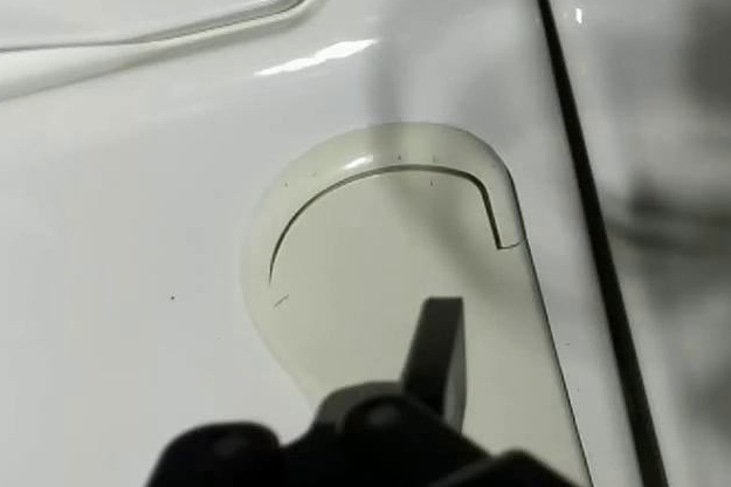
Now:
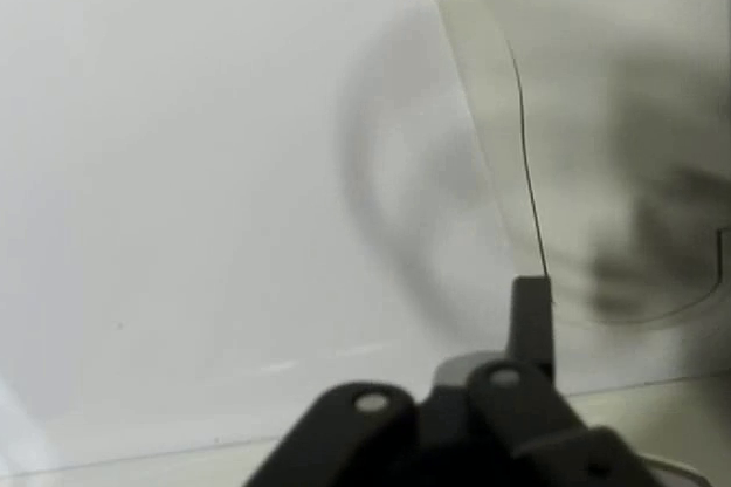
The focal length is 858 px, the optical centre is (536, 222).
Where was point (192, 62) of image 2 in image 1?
[94, 472]
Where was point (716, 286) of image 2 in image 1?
out of view
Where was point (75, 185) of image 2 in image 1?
out of view
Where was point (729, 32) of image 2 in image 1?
[561, 398]
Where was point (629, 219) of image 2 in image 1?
out of view
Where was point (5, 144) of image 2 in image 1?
out of view
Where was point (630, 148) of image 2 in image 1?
out of view
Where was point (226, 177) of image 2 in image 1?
out of view
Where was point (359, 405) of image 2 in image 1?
on the gripper
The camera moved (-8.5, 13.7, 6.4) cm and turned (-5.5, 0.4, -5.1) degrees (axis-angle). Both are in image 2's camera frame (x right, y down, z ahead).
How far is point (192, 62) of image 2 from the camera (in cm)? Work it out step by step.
In image 1: (94, 472)
Lens distortion: small
With the camera's turn undone = (94, 472) rotated by (5.5, -0.4, 5.1) degrees = (79, 346)
Shift in y = 346 - 62 = 284 px
Pixels from centre = 346 - 222 = 124 px
Depth = (focal length · move down - pixels from centre · move ahead) / shift = (858 · 13.7 - 124 · 6.4) / 284 = (11754.6 - 793.6) / 284 = 10961 / 284 = 38.6 cm
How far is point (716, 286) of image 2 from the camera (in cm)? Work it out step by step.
In image 1: out of view, so can't triangulate
Estimated depth ≈ 46.4 cm
